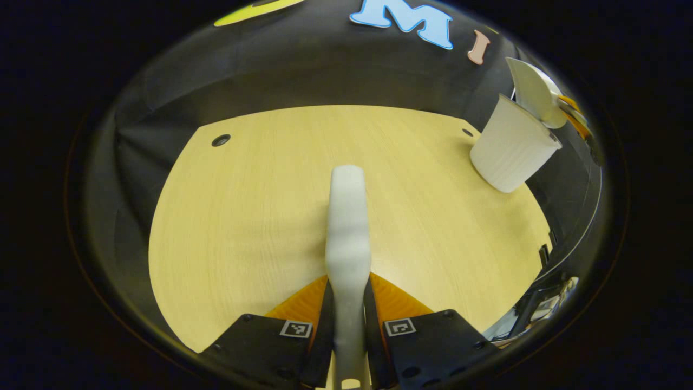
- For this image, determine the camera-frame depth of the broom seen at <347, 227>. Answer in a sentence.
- Relative to the camera, the broom seen at <347, 227> sits at a depth of 138 millimeters.
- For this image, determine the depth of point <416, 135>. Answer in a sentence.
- Relative to the camera, point <416, 135> sits at a depth of 468 millimeters.
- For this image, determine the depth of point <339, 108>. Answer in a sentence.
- Relative to the camera, point <339, 108> sits at a depth of 509 millimeters.
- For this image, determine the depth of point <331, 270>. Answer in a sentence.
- Relative to the camera, point <331, 270> sits at a depth of 124 millimeters.
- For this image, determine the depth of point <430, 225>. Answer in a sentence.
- Relative to the camera, point <430, 225> sits at a depth of 289 millimeters.
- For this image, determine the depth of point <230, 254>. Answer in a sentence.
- Relative to the camera, point <230, 254> sits at a depth of 214 millimeters.
